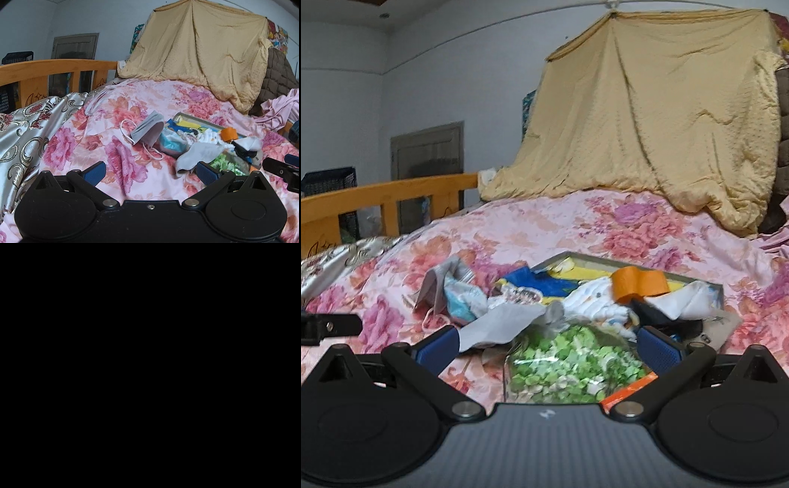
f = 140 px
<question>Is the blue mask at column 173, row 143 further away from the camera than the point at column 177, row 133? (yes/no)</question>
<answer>No.</answer>
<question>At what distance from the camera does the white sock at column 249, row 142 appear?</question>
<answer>Approx. 37.9 cm.</answer>
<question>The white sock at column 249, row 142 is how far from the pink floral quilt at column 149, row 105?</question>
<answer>Approx. 42.3 cm.</answer>
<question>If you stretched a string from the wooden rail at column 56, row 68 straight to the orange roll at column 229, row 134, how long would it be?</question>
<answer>Approx. 63.0 cm.</answer>
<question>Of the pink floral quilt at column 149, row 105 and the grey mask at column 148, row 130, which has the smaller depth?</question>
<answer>The grey mask.</answer>
